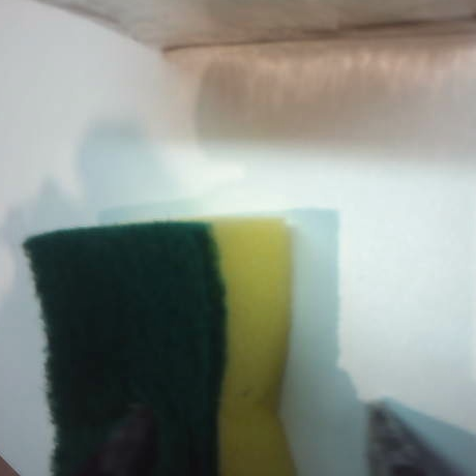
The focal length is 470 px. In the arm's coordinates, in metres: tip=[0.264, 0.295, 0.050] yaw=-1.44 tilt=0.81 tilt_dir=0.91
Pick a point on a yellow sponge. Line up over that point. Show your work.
Yellow sponge: at (253, 245)
Where the gripper would land: (323, 382)
Offset right in the picture ≈ -0.009 m
Offset up in the picture ≈ 0.032 m
Picture right, in the arm's axes = (cos(yaw), sin(yaw)) = (cos(-1.44), sin(-1.44)) = (0.130, -0.991)
Picture up, in the arm's axes = (-sin(yaw), cos(yaw)) = (0.991, 0.130)
Move = offset right × picture right + offset up × picture up = -0.009 × (0.130, -0.991) + 0.032 × (0.991, 0.130) = (0.031, 0.013) m
Target = tip + move = (0.264, 0.295) + (0.031, 0.013) = (0.295, 0.308) m
Length of the move = √(0.031² + 0.013²) = 0.034 m
Lined up to begin with (within 0.02 m)? 0.034 ≥ 0.02, so no
